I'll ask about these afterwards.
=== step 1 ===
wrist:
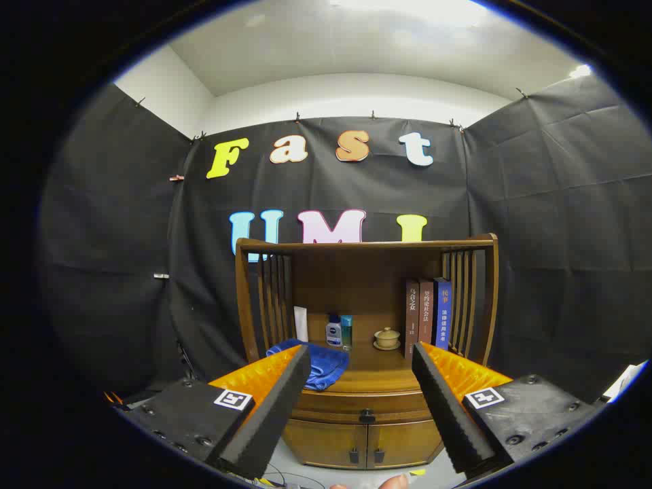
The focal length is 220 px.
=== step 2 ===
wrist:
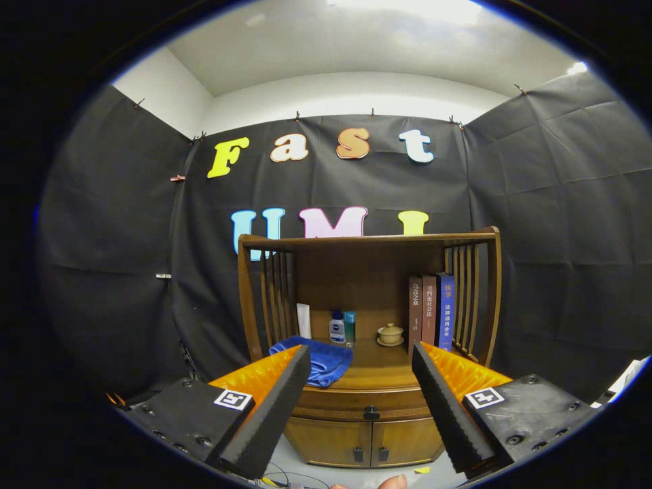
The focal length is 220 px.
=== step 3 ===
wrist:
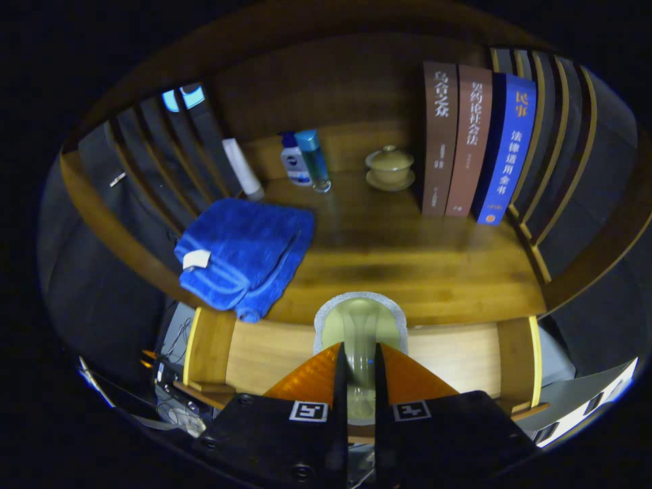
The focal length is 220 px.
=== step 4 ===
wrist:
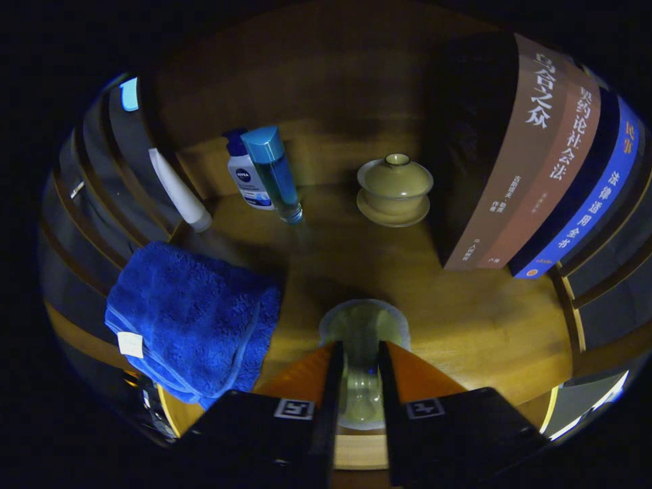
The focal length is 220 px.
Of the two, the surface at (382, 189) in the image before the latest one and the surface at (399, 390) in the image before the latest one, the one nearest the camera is the surface at (399, 390) in the image before the latest one.
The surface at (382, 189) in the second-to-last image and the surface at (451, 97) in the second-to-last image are 22.1 cm apart.
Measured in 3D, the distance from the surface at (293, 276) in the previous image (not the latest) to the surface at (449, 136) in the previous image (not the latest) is 28.2 cm.
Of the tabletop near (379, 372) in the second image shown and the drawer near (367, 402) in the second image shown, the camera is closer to the drawer.
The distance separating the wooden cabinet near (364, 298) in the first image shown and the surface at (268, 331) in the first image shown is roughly 34.1 cm.
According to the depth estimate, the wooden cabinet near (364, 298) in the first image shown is 72.2 cm from the camera.
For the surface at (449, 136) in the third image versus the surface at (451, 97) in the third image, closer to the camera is the surface at (451, 97) in the third image.
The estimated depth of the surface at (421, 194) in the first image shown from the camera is 107.1 cm.
